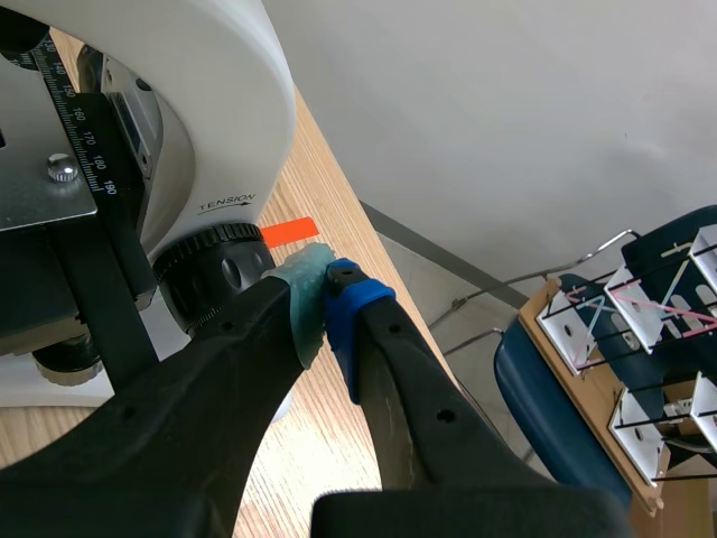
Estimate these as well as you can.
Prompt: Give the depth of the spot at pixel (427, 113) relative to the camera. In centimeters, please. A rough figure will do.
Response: 103cm

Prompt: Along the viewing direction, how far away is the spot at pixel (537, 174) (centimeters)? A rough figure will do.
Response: 114cm

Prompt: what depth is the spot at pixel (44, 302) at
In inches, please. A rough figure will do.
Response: 5in

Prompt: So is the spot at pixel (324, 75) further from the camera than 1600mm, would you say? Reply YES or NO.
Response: NO

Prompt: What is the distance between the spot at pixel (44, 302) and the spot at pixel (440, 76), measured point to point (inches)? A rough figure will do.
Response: 38in

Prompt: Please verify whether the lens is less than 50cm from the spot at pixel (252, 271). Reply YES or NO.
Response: YES

